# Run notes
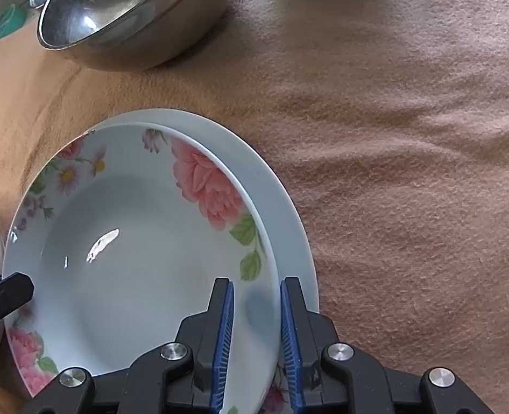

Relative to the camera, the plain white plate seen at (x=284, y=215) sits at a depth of 13 cm.
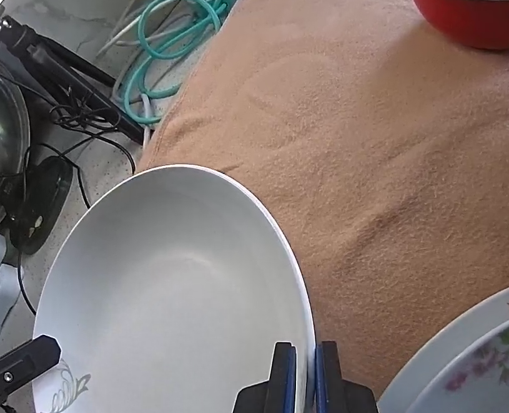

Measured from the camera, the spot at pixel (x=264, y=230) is 14 cm away.
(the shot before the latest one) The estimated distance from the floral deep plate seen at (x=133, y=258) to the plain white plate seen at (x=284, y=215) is 9 cm.
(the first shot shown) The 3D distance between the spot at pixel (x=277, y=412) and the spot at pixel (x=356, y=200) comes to 10 cm.
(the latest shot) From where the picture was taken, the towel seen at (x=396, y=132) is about 21 cm away.
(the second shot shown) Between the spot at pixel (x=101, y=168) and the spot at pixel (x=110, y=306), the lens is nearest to the spot at pixel (x=110, y=306).
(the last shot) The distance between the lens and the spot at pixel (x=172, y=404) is 16 cm.
